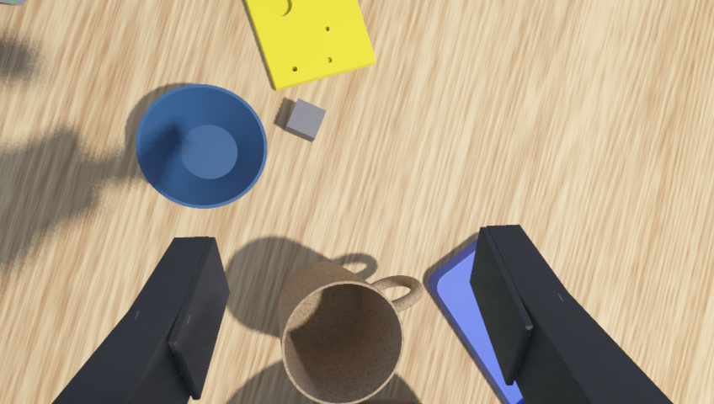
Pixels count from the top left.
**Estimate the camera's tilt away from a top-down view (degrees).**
13 degrees

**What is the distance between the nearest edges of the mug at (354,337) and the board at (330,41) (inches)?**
6.4 inches

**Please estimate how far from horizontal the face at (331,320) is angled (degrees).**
0 degrees

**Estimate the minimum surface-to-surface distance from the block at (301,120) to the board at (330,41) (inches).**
0.6 inches

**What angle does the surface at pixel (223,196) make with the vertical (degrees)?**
29 degrees

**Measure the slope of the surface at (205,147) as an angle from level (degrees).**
0 degrees

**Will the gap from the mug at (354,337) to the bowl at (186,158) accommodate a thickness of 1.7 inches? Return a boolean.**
true

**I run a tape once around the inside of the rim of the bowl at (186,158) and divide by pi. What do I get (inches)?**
3.7 inches

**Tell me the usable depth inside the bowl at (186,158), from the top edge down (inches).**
1.5 inches

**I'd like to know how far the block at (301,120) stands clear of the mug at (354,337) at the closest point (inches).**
4.4 inches

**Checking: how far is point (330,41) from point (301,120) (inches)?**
3.3 inches

